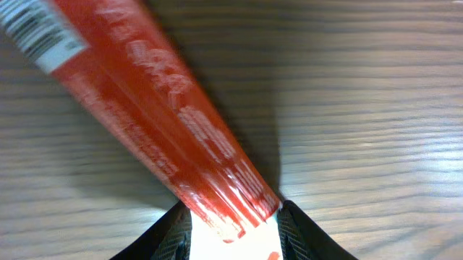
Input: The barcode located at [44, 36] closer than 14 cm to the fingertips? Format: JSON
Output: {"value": true}
